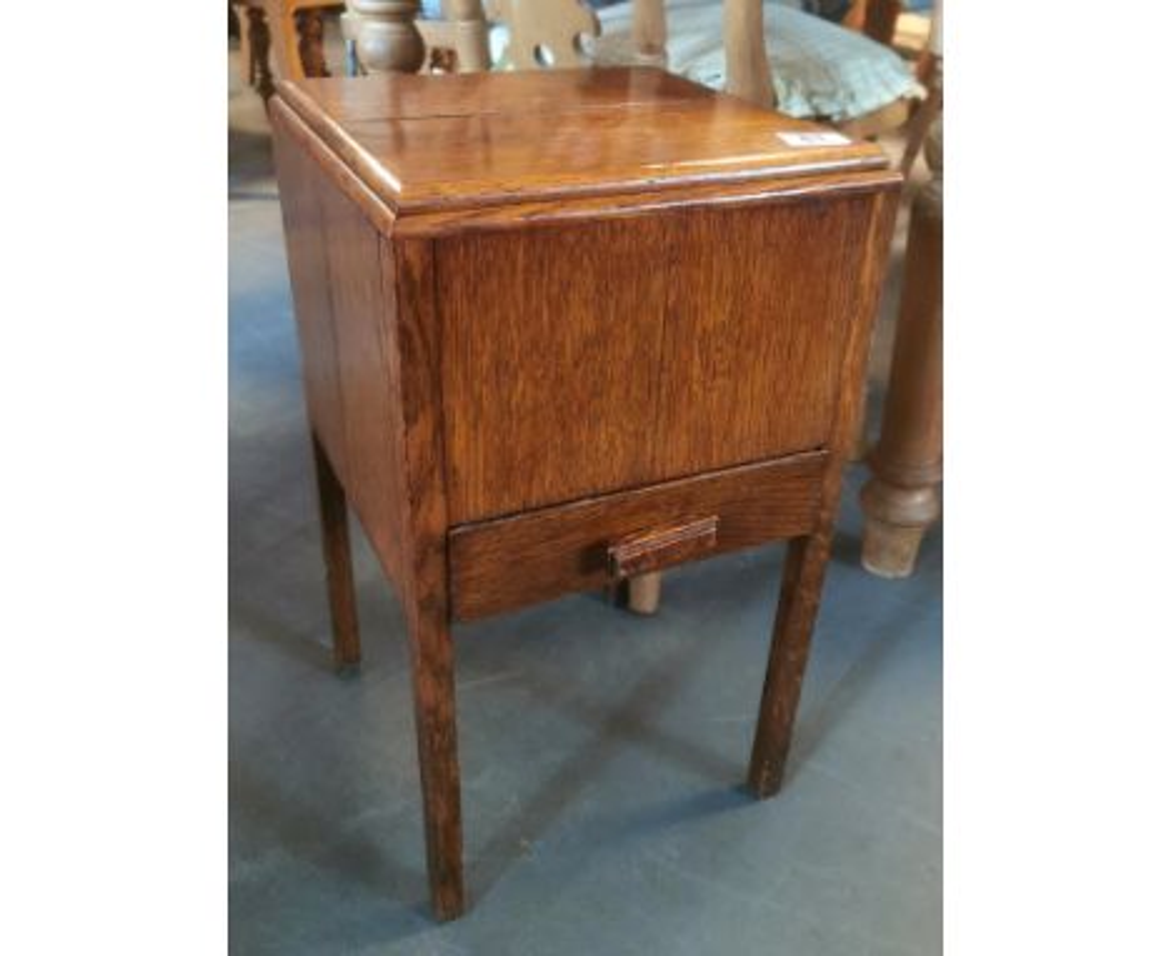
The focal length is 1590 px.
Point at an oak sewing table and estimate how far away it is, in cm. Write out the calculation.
Position in the image: (571, 349)
Edge pixels: (459, 912), (601, 71)
Apparent size = √((601 - 459)² + (912 - 71)²) = 853 px
Real size ≈ 62.0 cm
Distance from the camera = focal length · real size / apparent size = 1590 · 62.0 / 853 = 115.6 cm
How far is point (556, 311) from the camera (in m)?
1.10
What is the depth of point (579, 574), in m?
1.22
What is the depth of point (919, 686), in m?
1.67
